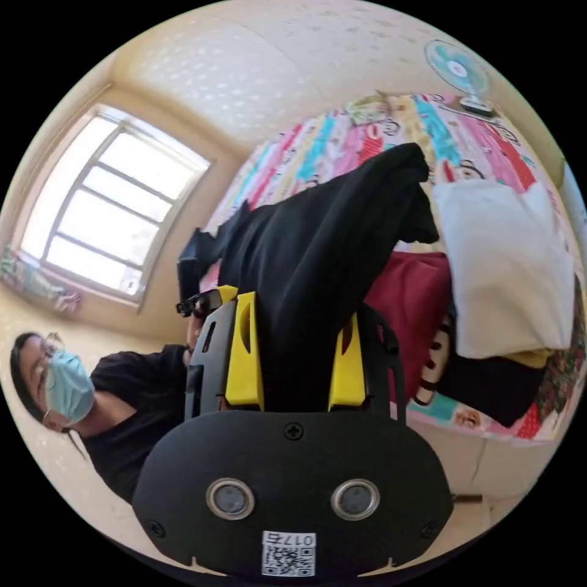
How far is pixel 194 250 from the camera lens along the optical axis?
35.63 inches
